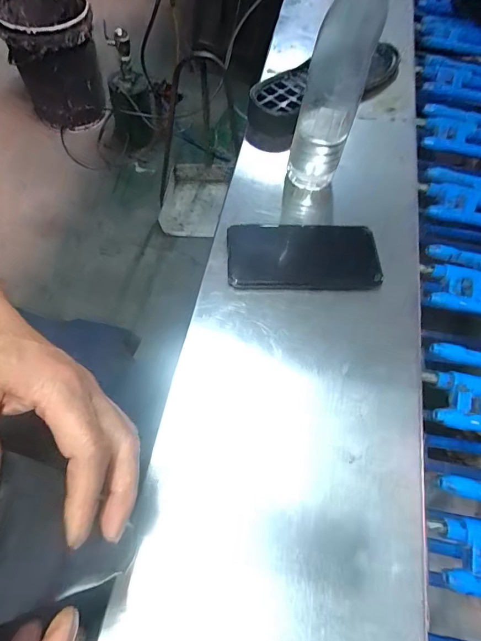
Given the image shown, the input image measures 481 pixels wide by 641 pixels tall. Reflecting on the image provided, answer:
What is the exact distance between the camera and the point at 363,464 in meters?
0.33

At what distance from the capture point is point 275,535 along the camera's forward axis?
316 millimetres

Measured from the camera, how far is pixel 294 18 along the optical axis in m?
0.69

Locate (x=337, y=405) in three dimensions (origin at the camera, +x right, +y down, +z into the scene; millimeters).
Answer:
(90, 79, 351)

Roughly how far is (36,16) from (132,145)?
619 mm

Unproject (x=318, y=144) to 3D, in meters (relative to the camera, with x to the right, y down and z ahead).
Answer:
(0.087, -0.196, 0.420)

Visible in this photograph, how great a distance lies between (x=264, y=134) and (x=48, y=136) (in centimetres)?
162.7

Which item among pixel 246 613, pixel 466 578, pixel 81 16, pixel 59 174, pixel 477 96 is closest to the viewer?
pixel 246 613

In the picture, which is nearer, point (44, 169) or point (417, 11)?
point (417, 11)

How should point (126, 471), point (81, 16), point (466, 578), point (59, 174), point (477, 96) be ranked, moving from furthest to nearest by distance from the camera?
point (59, 174) → point (81, 16) → point (477, 96) → point (466, 578) → point (126, 471)

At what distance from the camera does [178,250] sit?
1.43 meters

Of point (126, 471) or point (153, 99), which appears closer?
point (126, 471)

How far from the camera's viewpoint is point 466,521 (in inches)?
13.47

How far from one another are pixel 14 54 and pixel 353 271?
1.75 metres

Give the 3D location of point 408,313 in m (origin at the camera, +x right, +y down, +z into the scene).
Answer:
(0.176, -0.008, 0.394)

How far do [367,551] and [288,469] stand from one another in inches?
3.39

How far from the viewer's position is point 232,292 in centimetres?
40.0

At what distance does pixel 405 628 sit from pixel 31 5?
2.18 meters

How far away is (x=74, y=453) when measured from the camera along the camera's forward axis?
0.18m

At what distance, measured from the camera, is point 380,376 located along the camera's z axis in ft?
1.20

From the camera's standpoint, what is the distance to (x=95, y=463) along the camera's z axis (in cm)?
18.7

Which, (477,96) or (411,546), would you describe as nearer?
(411,546)

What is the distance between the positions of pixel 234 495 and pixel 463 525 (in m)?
0.21
